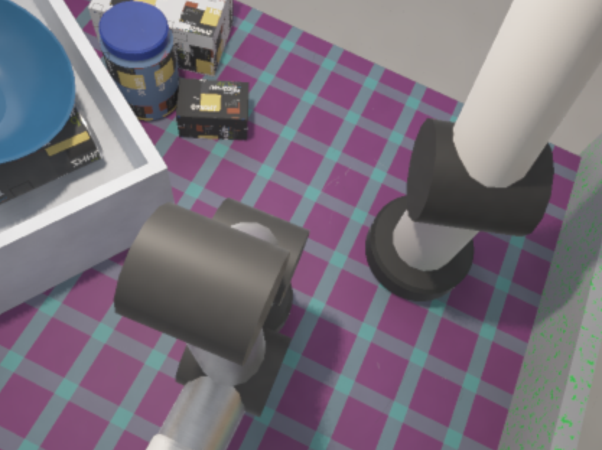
which of the surface at <7, 64> and the surface at <199, 68> does the camera see from farther away
a: the surface at <199, 68> b: the surface at <7, 64>
Answer: a: the surface at <199, 68>
How far away from the viewer does the jar near <140, 58> sit?
a: 6.3 centimeters b: 27.2 centimeters c: 56.3 centimeters d: 13.1 centimeters
Answer: c: 56.3 centimeters
Give me the depth of the box near <212, 108>.
a: 137.2 centimeters b: 62.5 centimeters c: 301.5 centimeters
Answer: b: 62.5 centimeters
For this image, is the surface at <169, 124> less than 30 centimeters away from the camera?
a: No b: Yes
Answer: a: No
